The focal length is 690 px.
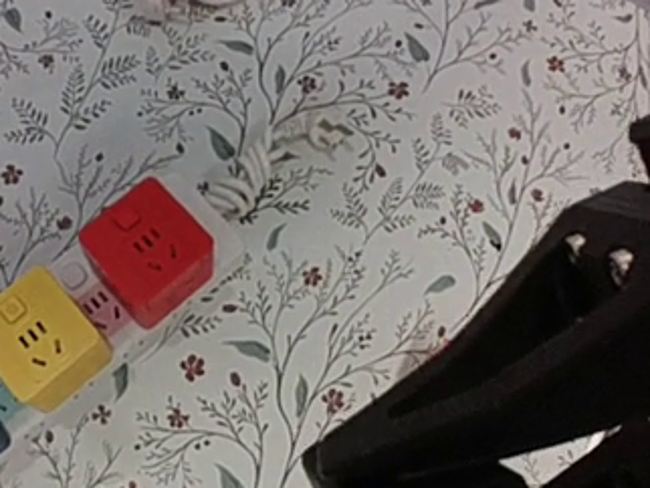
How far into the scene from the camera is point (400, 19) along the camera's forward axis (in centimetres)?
58.8

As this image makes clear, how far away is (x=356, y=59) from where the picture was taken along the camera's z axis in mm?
563

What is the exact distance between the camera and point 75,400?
42.5cm

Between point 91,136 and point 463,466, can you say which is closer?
point 463,466

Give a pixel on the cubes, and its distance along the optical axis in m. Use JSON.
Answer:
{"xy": [39, 337], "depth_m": 0.351}

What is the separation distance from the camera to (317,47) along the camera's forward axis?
56.2 centimetres

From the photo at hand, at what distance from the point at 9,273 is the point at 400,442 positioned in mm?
413

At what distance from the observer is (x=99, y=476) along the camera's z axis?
16.13 inches

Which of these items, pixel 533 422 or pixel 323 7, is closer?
pixel 533 422

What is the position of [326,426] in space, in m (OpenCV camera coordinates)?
(0.002, 0.121, 0.447)

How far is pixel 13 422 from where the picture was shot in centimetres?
38.7

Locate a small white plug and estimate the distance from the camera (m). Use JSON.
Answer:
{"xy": [319, 134], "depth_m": 0.520}

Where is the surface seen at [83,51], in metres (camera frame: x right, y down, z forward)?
(-0.197, -0.159, 0.526)

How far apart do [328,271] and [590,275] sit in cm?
36.7

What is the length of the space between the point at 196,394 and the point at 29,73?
293 millimetres

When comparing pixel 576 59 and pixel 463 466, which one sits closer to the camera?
pixel 463 466

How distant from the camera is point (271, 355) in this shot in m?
0.459

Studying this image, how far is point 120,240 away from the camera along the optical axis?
0.378m

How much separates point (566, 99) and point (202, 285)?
1.201ft
